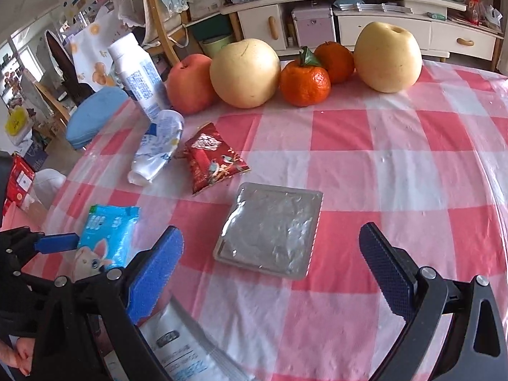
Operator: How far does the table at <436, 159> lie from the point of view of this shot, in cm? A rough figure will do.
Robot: approximately 15 centimetres
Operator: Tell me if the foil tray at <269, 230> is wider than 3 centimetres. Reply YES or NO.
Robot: YES
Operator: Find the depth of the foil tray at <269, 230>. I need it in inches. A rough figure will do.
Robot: approximately 5 inches
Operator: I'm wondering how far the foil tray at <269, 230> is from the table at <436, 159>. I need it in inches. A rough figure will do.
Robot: approximately 6 inches
